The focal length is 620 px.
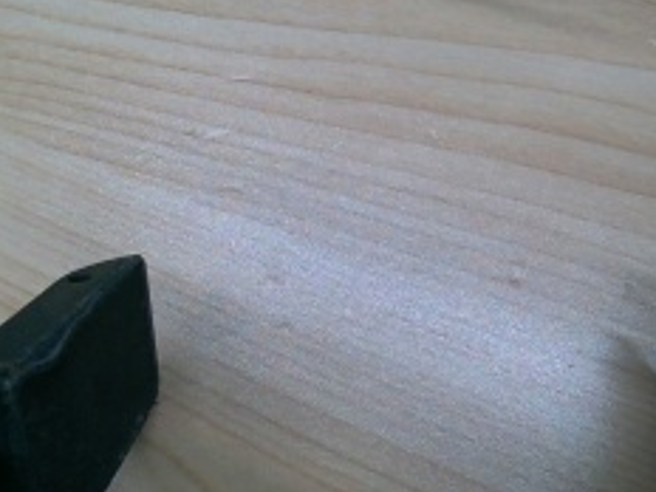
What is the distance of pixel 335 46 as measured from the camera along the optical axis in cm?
13.6

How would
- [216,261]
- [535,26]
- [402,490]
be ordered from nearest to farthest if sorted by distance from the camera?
[402,490] < [216,261] < [535,26]

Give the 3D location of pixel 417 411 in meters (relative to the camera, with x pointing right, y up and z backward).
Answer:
(0.014, -0.027, -0.098)

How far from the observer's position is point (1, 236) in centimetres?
11.7

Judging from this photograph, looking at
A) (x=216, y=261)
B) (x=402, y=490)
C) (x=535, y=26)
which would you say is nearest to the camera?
(x=402, y=490)

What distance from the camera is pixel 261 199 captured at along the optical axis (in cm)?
11.8

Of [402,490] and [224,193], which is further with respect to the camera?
[224,193]

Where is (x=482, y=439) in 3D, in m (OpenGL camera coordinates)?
(0.024, -0.031, -0.095)

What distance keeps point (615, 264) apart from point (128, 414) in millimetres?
85

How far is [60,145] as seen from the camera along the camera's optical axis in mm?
126

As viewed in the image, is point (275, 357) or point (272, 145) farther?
point (272, 145)

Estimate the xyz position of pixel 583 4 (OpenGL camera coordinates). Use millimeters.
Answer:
(59, 55, -139)

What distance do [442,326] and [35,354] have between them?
2.52 inches

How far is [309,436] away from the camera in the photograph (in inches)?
3.80

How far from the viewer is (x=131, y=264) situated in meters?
0.086

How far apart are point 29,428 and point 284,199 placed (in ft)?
0.217

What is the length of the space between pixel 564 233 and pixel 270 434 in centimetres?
6.4

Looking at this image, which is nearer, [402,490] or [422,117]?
[402,490]

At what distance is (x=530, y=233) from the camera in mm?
112

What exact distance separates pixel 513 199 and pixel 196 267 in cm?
6.0

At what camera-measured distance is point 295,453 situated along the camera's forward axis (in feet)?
0.313

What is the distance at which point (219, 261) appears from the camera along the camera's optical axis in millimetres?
112
